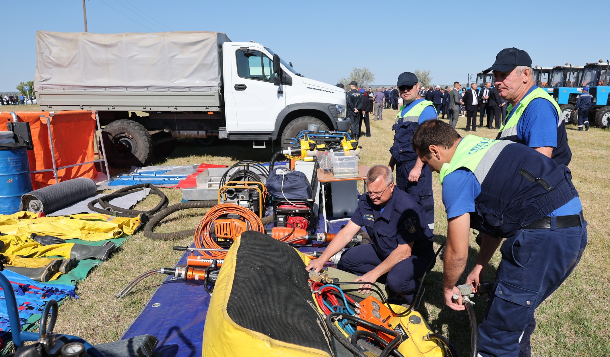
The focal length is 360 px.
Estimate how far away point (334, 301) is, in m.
2.361
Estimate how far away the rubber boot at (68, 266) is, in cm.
371.9
